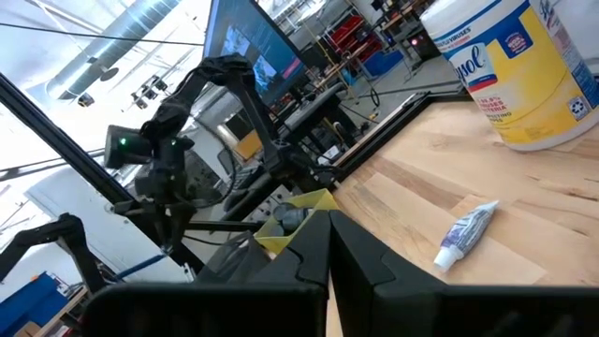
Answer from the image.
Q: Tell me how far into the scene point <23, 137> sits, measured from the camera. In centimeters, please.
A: 328.0cm
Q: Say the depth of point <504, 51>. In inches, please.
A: 12.5in
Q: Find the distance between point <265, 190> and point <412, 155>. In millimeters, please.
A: 680mm
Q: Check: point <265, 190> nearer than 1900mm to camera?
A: yes
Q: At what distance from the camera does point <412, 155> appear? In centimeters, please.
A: 60.7cm
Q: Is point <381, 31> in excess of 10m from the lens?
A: no
